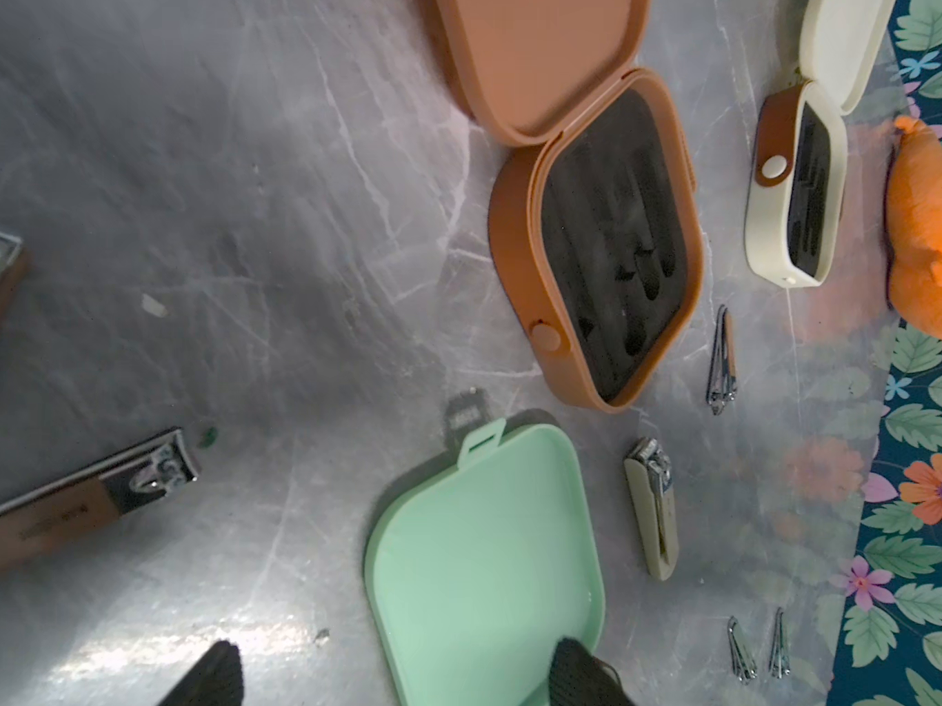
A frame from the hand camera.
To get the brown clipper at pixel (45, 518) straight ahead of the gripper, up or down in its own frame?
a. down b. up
b
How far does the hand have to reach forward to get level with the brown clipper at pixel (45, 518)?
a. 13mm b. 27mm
a
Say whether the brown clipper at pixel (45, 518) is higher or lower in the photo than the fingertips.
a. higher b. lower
a
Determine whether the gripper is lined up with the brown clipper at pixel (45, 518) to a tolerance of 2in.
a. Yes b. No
b
